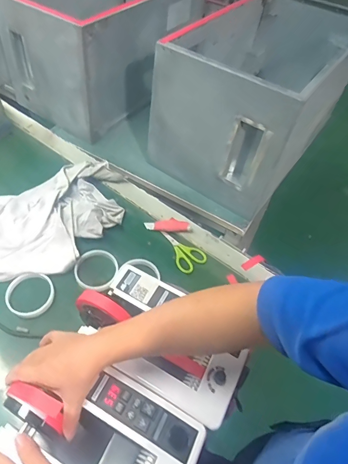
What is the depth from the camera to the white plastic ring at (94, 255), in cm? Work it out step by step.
Edge pixels: (73, 270), (118, 270)
True size parallel to the image plane: about 8.8 cm
Apparent size = 118 - 73 = 45 px
Focal length: about 340 px
Depth = focal length * true size / apparent size = 340 * 8.8 / 45 = 66.5 cm
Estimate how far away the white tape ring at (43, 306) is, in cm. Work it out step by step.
Edge pixels: (4, 296), (55, 296)
True size parallel to the image plane: about 9.3 cm
Apparent size = 55 - 4 = 51 px
Depth = focal length * true size / apparent size = 340 * 9.3 / 51 = 62.0 cm
